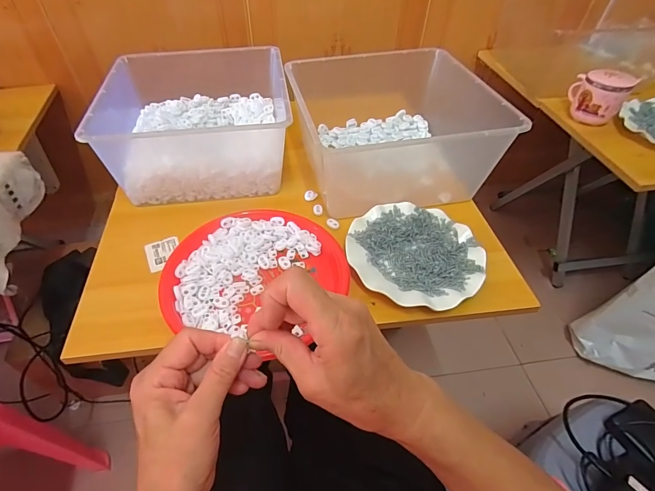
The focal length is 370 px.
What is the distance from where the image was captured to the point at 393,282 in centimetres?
50.4

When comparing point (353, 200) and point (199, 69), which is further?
point (199, 69)

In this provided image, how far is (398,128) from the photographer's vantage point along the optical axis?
28.71 inches

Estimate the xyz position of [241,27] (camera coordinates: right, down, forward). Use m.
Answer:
(-0.203, -0.510, 0.855)

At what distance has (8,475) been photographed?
71.5cm

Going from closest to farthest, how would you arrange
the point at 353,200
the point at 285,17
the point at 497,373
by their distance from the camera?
the point at 353,200 < the point at 285,17 < the point at 497,373

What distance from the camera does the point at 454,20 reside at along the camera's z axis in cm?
94.0

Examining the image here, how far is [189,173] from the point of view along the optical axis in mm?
560

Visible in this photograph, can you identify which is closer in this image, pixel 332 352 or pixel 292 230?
pixel 332 352

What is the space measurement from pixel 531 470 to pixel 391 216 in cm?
36.6

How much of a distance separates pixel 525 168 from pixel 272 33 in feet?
2.66

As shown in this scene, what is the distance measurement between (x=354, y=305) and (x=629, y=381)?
3.216ft

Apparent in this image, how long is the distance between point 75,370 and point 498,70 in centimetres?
119.4

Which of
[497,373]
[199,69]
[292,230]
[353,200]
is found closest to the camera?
[292,230]

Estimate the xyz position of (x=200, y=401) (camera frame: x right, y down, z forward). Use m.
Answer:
(-0.084, 0.101, 0.236)

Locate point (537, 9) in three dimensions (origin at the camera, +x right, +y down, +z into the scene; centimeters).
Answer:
(51.2, -58.1, 95.9)

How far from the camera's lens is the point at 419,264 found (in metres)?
0.52

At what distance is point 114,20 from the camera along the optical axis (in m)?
0.79

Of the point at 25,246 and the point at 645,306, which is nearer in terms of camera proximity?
the point at 645,306

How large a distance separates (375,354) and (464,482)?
0.11 meters

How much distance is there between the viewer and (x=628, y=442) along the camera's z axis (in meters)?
0.56

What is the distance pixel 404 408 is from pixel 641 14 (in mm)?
1208

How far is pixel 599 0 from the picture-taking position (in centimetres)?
95.0
